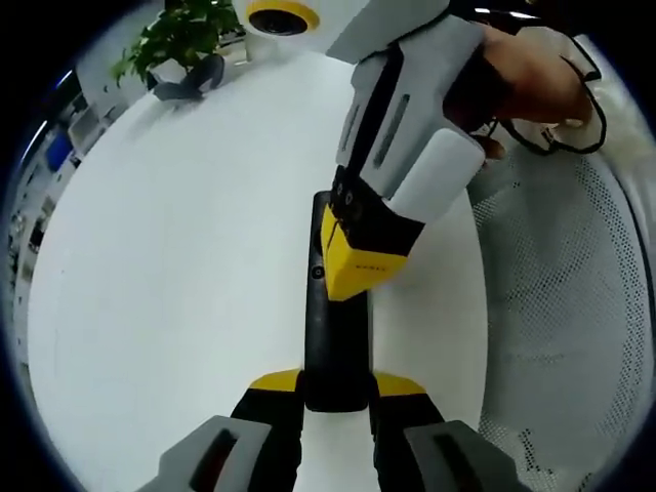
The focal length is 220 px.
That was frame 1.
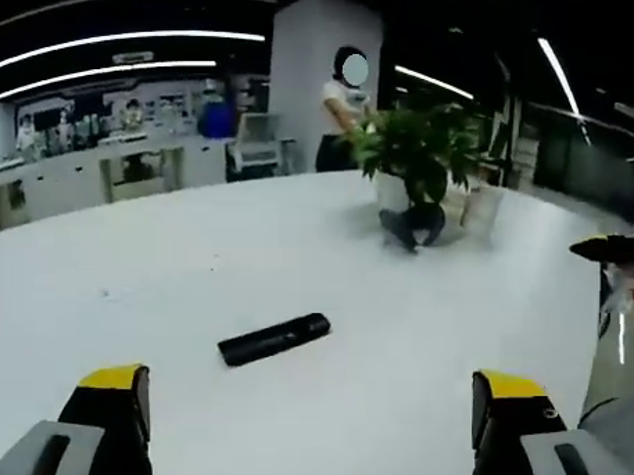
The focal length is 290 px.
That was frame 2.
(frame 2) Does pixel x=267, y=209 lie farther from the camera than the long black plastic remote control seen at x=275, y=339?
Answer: Yes
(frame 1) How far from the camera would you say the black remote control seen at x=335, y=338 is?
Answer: Approximately 115 mm
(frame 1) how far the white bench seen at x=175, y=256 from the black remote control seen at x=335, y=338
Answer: Approximately 151 mm
